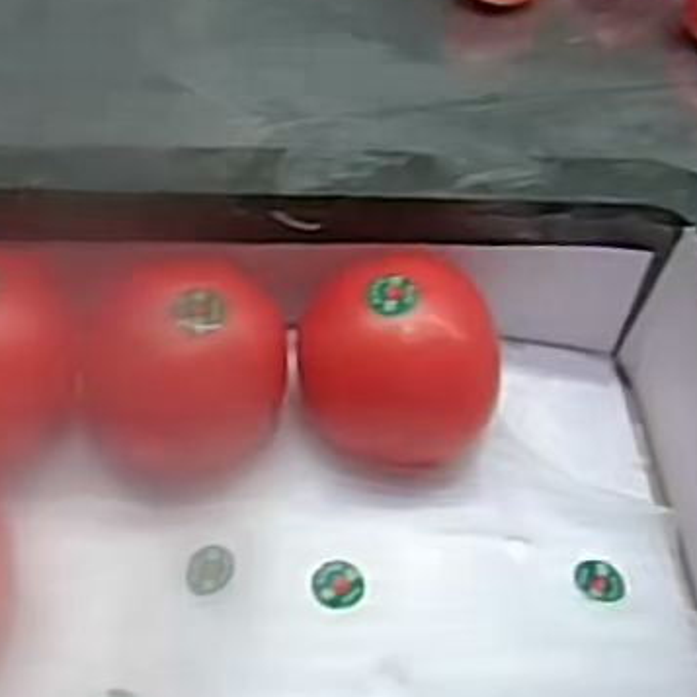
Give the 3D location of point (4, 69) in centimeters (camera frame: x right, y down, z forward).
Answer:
(-23.2, -18.9, 77.6)

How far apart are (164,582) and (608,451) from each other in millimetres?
166

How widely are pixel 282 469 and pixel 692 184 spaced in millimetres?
173

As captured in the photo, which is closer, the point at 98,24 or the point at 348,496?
the point at 348,496

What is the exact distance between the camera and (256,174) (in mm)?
390

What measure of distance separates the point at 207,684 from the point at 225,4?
57.5 centimetres

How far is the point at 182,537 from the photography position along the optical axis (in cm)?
38.5

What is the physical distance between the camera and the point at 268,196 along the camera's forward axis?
38.9cm

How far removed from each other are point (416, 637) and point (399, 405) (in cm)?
7.3

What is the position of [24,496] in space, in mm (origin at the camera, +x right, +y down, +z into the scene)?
(-104, 47, 375)

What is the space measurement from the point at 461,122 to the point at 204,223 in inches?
15.70

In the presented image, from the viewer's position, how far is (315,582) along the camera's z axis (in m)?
0.375

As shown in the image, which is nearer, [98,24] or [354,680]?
[354,680]

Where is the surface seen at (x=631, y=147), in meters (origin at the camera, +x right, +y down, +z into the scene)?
(0.187, -0.134, 0.775)

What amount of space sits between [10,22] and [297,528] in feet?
1.798

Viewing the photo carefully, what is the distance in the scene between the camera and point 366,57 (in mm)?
793

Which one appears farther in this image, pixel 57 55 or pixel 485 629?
pixel 57 55

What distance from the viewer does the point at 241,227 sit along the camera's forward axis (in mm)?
386

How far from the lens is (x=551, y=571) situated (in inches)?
15.38

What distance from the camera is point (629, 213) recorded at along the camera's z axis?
40.4cm

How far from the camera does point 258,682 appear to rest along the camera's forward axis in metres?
0.370
